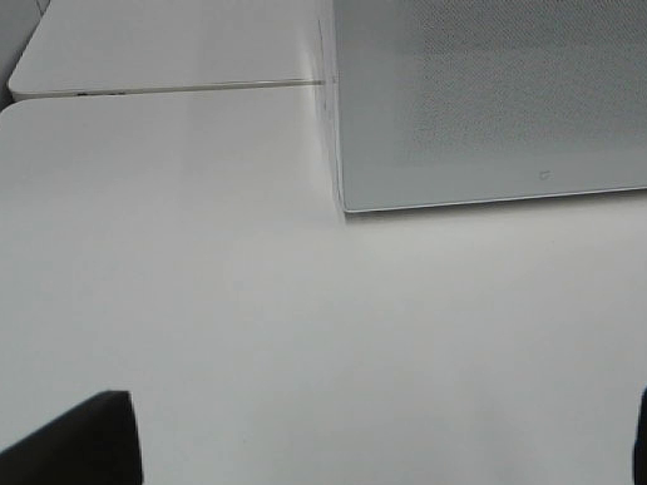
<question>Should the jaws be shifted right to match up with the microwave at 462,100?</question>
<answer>Yes</answer>
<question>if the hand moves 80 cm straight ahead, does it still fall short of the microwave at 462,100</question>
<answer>No</answer>
